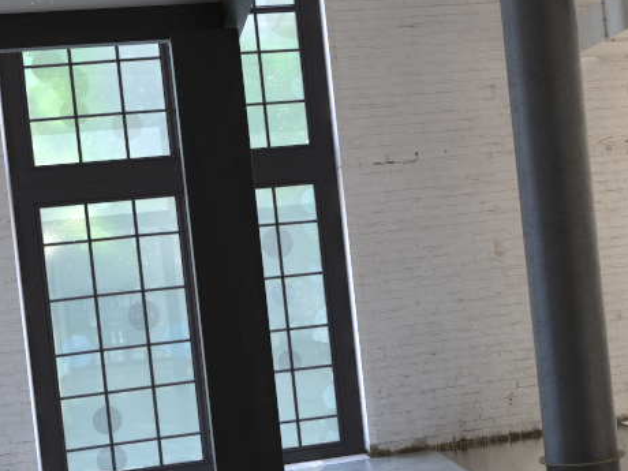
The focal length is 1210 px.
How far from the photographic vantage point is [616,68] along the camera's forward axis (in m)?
9.79

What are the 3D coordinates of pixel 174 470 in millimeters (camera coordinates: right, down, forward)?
(-1080, 1828, 9516)

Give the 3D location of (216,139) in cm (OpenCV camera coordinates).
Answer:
(-23, -22, 289)

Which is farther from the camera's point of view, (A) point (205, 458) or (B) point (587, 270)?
(A) point (205, 458)

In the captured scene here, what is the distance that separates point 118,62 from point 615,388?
4.74 metres

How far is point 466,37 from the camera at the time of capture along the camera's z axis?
963cm

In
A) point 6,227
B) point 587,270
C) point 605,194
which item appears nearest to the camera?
point 587,270

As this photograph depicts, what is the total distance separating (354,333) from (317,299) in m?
0.41

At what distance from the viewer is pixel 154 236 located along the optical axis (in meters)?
9.60

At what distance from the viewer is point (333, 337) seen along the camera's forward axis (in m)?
9.70

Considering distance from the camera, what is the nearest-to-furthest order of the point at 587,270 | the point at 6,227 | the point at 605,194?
the point at 587,270
the point at 6,227
the point at 605,194

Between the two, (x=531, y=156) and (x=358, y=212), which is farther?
(x=358, y=212)

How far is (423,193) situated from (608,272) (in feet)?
5.48

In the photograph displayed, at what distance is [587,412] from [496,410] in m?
1.45

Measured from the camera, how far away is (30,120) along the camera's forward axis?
9.50 m

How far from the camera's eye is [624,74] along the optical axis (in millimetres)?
9798

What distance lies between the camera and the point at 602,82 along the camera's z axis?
9774 millimetres

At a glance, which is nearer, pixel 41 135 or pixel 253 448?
pixel 253 448

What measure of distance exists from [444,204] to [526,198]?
4.18ft

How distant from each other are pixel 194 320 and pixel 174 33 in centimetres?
684

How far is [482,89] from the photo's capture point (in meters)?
9.64

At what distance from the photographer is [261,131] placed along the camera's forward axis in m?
9.73

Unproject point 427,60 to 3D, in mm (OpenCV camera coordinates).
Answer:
(906, -1383, 9593)
